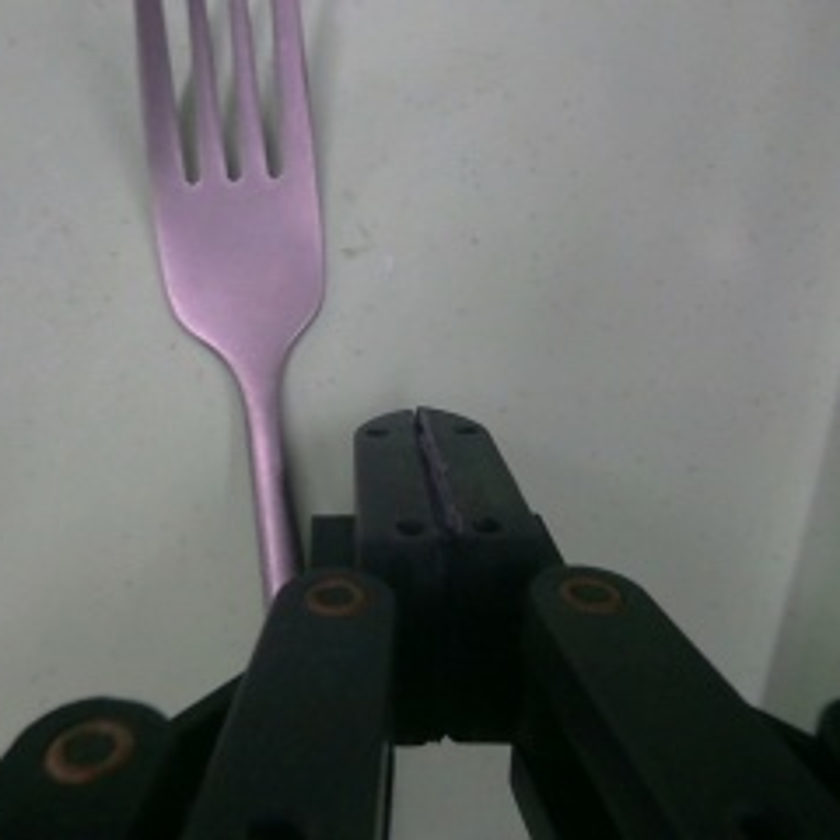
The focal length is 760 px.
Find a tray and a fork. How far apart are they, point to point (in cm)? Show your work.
Tray: pixel (659, 190), depth ≈ 12.6 cm
Fork: pixel (236, 218), depth ≈ 11.4 cm
Difference across the image ≈ 6.9 cm
Depth difference = 12.6 - 11.4 = 1.2 cm
Distance = sqrt(difference across the image^2 + depth difference^2) = sqrt(6.9^2 + 1.2^2) = 7.0 cm
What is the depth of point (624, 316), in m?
0.123
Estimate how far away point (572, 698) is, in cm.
6.0
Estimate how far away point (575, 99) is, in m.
0.125
